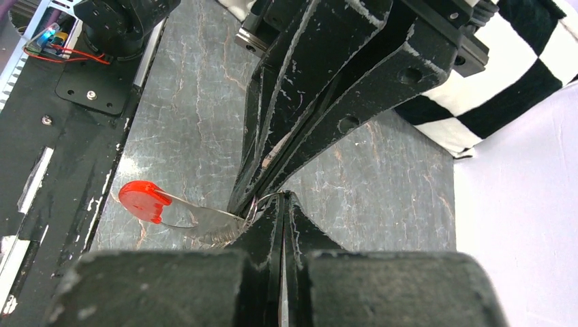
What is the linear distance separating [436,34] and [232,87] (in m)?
0.395

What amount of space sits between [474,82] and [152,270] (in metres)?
0.597

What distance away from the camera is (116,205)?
1.133ft

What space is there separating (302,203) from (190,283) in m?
0.453

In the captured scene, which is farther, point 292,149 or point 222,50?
point 222,50

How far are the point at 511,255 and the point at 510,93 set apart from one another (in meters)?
0.330

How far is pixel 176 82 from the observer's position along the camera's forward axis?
413 millimetres

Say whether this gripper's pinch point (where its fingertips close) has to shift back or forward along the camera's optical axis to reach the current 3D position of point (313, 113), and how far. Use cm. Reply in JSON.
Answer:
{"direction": "back", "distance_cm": 2.6}

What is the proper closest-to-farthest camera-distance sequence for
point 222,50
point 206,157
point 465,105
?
point 206,157 < point 222,50 < point 465,105

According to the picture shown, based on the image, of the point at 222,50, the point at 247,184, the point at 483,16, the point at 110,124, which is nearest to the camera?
the point at 483,16

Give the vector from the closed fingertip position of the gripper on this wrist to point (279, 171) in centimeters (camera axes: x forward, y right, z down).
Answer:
(-1.1, -0.2, -1.4)

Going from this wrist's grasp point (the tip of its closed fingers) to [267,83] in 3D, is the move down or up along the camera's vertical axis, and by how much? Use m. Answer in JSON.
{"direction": "up", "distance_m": 0.058}

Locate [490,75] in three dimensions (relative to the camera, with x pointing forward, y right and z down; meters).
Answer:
(0.491, 0.341, -0.150)

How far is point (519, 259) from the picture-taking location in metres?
0.591

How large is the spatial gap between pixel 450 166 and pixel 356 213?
347 millimetres

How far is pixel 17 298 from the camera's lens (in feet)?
0.938

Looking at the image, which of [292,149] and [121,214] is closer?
[292,149]

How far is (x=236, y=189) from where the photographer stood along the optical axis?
0.157 metres

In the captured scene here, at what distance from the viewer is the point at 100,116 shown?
1.161 ft

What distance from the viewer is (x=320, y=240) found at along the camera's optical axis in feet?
0.278

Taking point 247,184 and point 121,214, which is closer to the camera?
point 247,184

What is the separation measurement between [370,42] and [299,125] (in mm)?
42

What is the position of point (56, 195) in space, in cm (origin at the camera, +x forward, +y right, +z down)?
(31.7, -25.1, 3.3)

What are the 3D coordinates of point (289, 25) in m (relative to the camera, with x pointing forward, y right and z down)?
(0.118, 0.001, -0.056)

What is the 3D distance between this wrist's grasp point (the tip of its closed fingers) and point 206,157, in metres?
0.288

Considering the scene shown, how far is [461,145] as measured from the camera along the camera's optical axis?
0.680 metres

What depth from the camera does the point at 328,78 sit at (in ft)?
0.352
